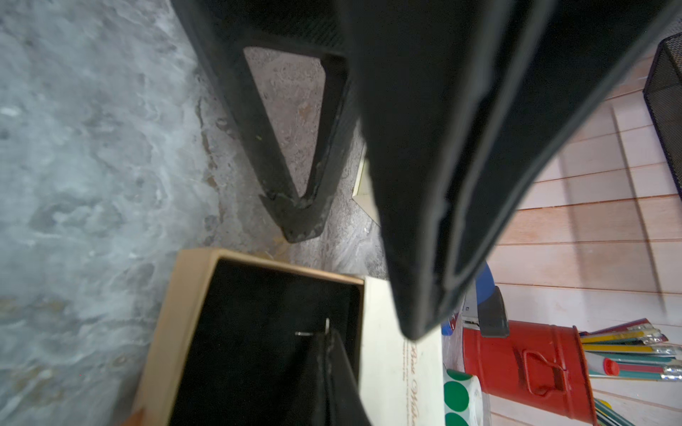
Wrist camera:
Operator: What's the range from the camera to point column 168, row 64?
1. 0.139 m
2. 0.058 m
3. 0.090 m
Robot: 3.
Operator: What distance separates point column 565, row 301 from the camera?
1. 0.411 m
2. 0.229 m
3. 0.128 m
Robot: 1.
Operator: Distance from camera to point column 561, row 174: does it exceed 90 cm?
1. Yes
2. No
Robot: 2.
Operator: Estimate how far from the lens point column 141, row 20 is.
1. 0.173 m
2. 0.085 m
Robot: 2.
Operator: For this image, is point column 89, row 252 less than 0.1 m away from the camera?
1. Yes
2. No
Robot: 1.
